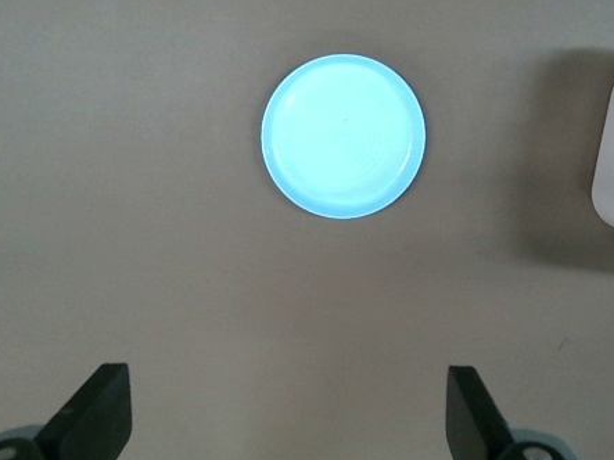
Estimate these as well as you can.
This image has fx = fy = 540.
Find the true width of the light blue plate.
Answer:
The light blue plate has a width of 0.184 m.
